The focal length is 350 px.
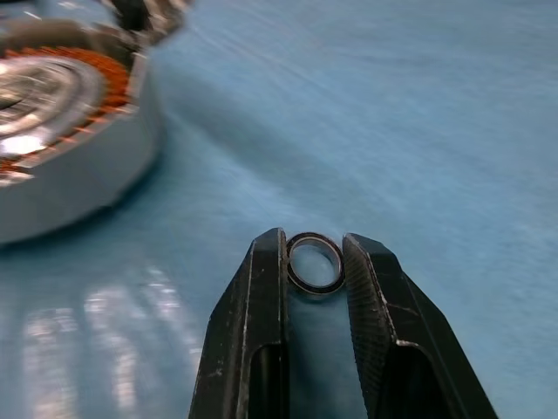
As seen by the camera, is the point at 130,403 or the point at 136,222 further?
the point at 136,222

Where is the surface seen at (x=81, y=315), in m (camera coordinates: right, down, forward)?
(-0.054, 0.029, 0.095)

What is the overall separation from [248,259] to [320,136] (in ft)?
0.250

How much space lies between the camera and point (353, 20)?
209mm

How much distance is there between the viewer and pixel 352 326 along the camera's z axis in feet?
0.284

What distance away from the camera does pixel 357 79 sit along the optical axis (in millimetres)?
168

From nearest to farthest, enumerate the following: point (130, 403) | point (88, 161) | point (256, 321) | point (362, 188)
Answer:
point (256, 321) < point (130, 403) < point (88, 161) < point (362, 188)

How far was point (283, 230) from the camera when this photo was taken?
103mm

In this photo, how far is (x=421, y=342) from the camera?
59 mm

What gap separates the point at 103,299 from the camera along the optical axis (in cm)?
9.8

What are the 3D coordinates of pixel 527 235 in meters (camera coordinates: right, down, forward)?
(0.083, 0.008, 0.112)

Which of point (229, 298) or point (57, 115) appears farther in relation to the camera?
point (57, 115)

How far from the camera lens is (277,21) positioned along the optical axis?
0.209 metres

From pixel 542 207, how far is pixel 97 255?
0.150 m

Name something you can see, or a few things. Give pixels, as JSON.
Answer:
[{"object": "small dark ring", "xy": [314, 263]}]

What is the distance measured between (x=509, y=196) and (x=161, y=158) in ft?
0.423

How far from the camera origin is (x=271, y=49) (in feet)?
0.613

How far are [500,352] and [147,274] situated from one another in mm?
99
